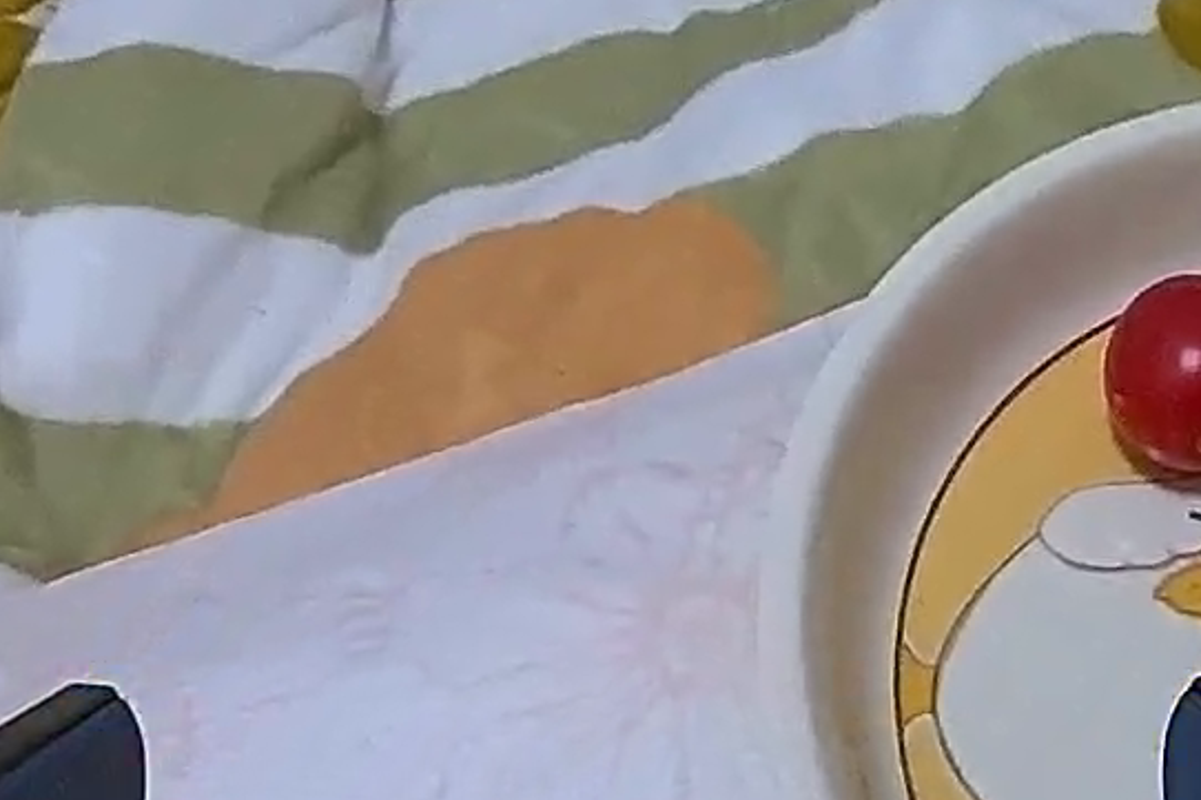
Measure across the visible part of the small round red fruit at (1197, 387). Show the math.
Actual span: about 3.2 cm
Endpoints: (1197, 275), (1197, 479)
Apparent span = 479 - 275 = 204 px
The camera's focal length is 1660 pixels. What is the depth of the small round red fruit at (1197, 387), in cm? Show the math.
Depth = focal length * actual span / apparent span = 1660 * 3.2 / 204 = 26.0 cm
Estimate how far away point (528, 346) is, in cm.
48.4
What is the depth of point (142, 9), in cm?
58.2
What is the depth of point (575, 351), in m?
0.477
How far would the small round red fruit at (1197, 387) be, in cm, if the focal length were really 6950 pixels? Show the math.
Depth = focal length * actual span / apparent span = 6950 * 3.2 / 204 = 109.0 cm
